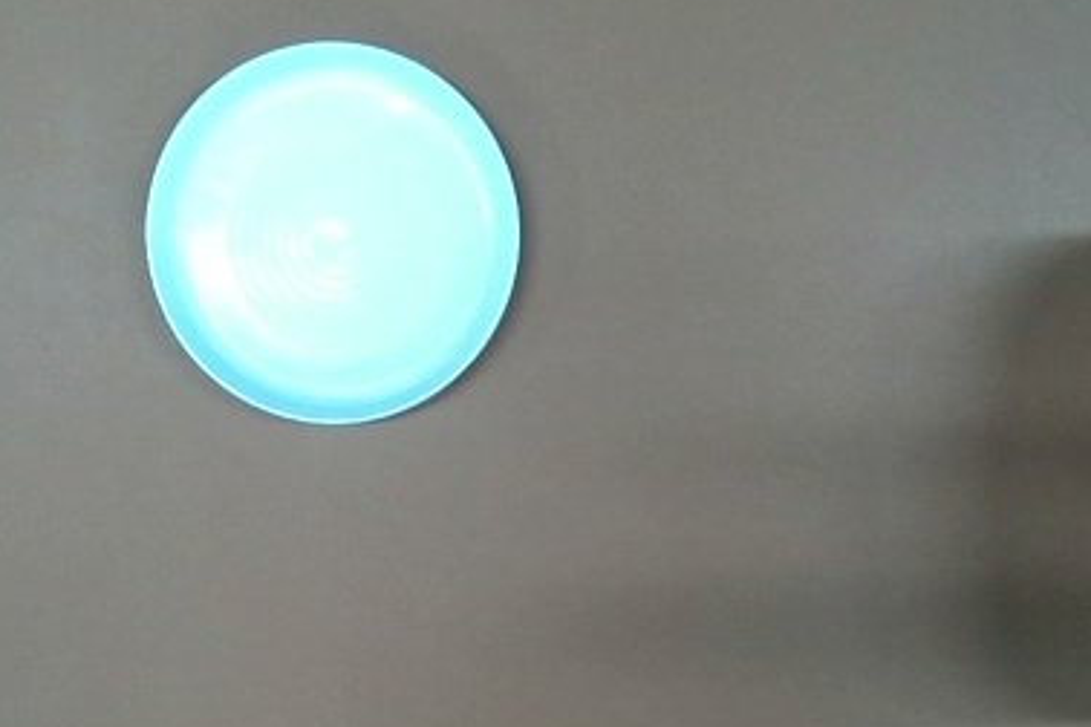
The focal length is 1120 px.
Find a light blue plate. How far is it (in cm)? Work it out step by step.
Location: (333, 229)
Edges: (331, 44), (331, 422)
Apparent span = 422 - 44 = 378 px
True span: about 18.5 cm
Depth = focal length * true span / apparent span = 1120 * 18.5 / 378 = 54.8 cm
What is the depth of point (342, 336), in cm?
57.4
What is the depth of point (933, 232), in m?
0.566
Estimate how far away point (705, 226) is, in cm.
56.7
